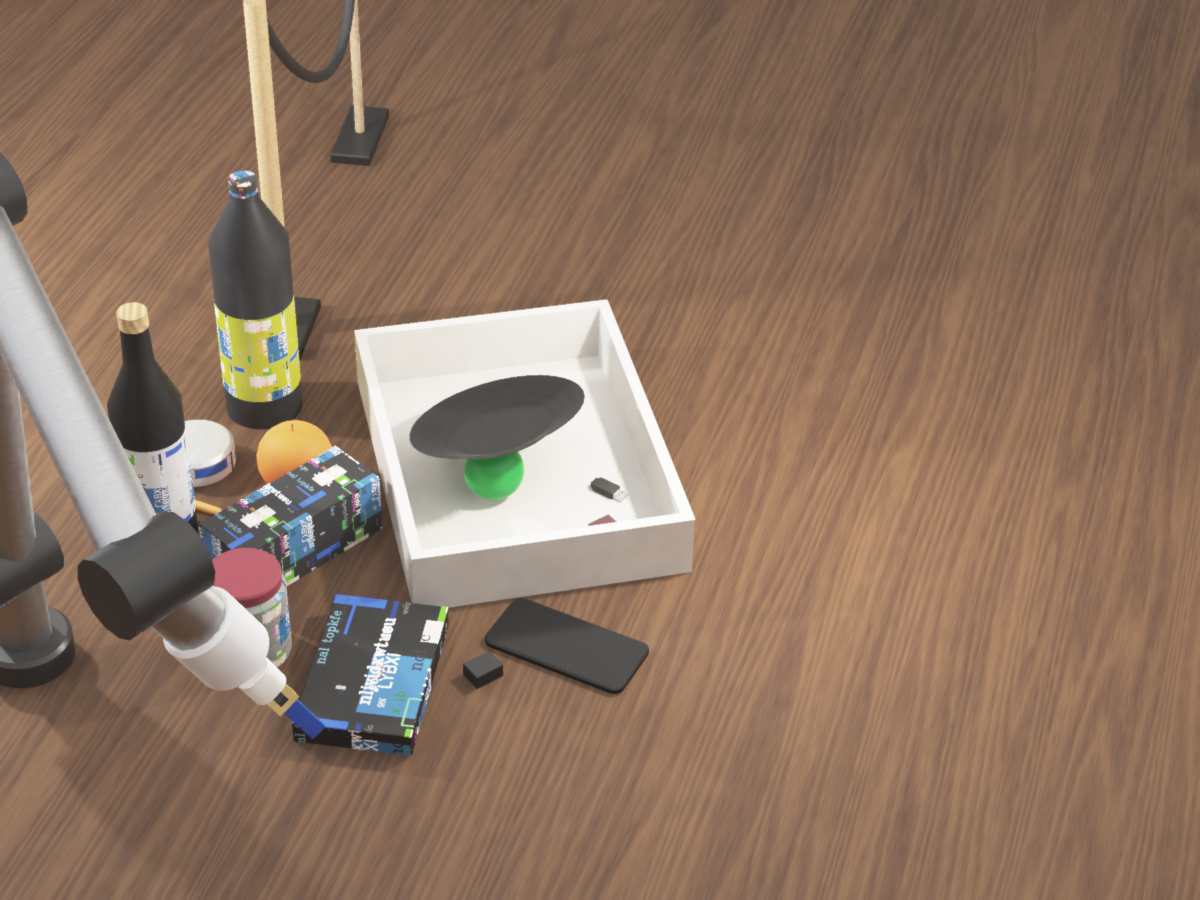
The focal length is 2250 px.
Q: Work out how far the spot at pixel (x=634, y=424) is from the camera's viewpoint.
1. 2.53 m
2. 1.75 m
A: 1
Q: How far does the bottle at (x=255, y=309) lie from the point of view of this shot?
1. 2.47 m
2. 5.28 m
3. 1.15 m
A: 1
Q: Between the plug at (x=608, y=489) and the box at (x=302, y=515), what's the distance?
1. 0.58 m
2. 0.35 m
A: 2
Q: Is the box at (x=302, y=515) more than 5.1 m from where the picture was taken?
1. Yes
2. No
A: 2
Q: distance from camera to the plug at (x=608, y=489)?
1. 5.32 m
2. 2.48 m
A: 2
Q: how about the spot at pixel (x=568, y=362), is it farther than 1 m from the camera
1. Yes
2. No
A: 1
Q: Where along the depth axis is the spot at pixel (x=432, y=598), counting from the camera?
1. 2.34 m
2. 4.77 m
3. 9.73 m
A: 1
